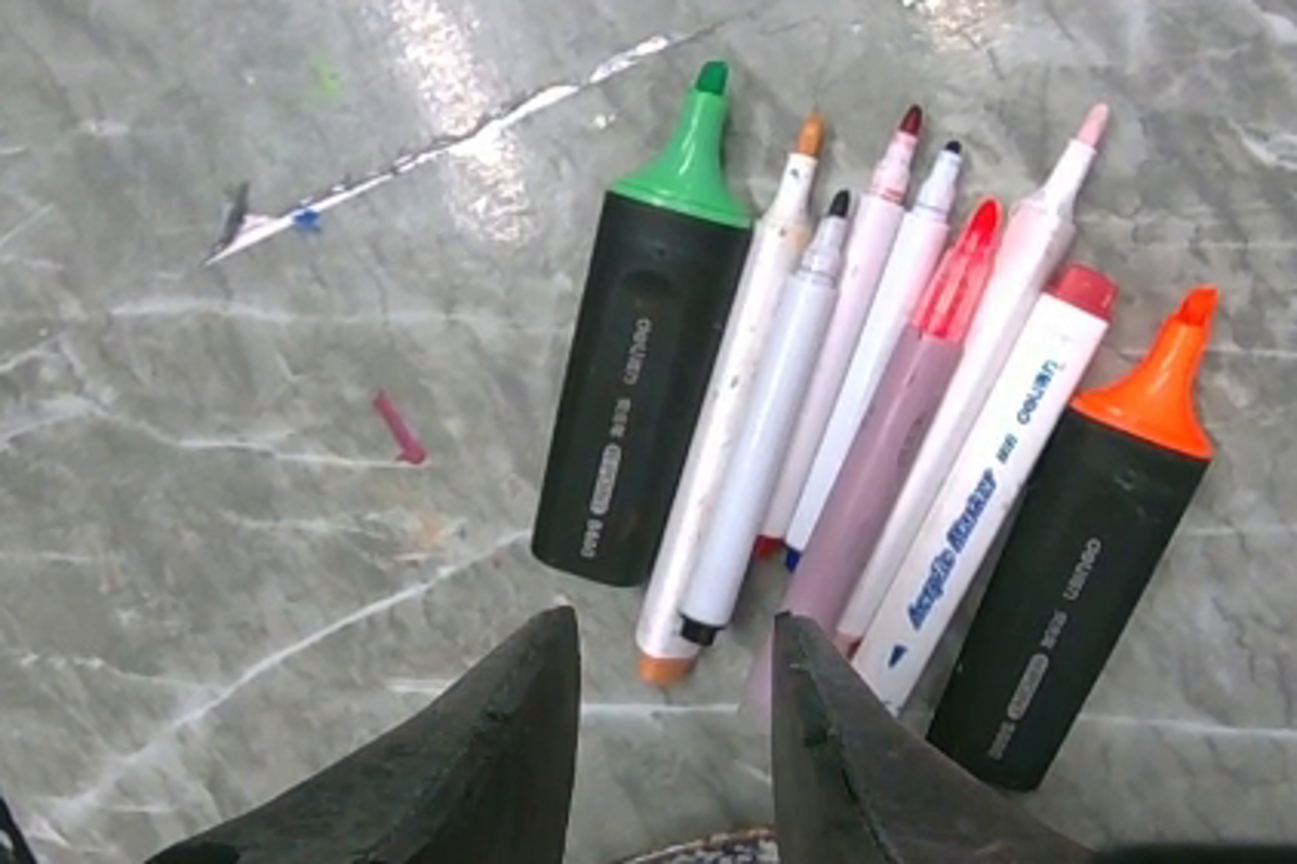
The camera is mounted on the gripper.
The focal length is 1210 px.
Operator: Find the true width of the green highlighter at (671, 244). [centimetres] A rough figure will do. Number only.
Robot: 3
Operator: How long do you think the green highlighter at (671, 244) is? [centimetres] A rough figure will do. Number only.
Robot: 10
